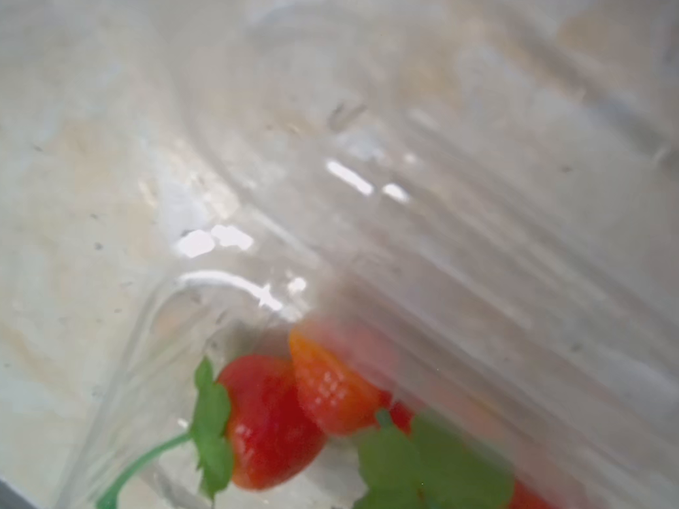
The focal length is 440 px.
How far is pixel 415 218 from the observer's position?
83mm

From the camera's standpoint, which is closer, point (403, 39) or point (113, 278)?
point (403, 39)

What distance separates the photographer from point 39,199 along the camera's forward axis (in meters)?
0.098

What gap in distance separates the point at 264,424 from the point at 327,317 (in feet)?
0.077

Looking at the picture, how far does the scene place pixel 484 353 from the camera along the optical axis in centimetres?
8.8

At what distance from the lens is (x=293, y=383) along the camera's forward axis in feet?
0.302

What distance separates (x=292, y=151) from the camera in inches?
3.30

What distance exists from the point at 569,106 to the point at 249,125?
2.21 inches

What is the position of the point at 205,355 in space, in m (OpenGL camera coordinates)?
(-0.031, -0.022, -0.102)

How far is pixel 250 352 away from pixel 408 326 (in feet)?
0.119

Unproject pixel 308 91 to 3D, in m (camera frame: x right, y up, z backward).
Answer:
(-0.005, 0.027, -0.080)

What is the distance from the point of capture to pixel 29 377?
0.115 metres

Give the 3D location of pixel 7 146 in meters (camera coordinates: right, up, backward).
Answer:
(-0.071, 0.021, -0.096)

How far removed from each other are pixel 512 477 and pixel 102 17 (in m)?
0.119

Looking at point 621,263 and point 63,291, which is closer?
point 621,263

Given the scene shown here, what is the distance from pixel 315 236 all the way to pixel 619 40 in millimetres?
59

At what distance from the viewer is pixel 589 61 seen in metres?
0.070

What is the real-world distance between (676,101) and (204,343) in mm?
99

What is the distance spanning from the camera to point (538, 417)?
90 millimetres

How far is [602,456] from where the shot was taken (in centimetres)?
9.0

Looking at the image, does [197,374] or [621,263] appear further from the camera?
[197,374]
